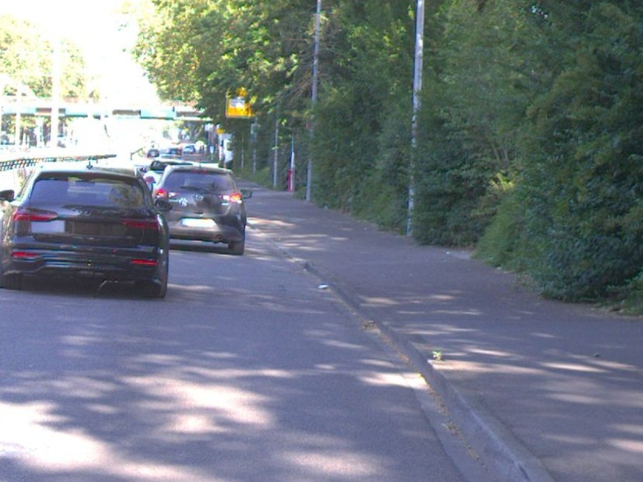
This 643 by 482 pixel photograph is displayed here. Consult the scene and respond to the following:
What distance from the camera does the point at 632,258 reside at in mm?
28411

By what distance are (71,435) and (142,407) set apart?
6.08 feet

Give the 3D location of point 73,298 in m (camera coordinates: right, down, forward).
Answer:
(-2.67, 0.61, 28.60)

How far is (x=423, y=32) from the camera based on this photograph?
58.0 meters

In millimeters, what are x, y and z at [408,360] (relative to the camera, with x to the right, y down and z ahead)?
(717, 986, 22125)

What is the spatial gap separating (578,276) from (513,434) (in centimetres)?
1643

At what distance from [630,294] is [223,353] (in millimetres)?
9374

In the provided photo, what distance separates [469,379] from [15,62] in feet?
177

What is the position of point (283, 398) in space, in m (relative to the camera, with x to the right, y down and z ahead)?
(-0.25, 1.03, 17.63)

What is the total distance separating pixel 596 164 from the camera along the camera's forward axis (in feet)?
95.8

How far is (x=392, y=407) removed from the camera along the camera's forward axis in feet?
56.5

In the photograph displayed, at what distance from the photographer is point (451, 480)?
13.0 metres

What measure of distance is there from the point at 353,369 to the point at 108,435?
6246 mm

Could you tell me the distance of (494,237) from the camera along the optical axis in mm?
47538

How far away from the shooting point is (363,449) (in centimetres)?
1446

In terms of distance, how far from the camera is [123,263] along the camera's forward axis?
2788 centimetres

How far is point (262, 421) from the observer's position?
15.9m

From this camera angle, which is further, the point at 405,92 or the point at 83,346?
the point at 405,92

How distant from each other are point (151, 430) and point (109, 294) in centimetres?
1432
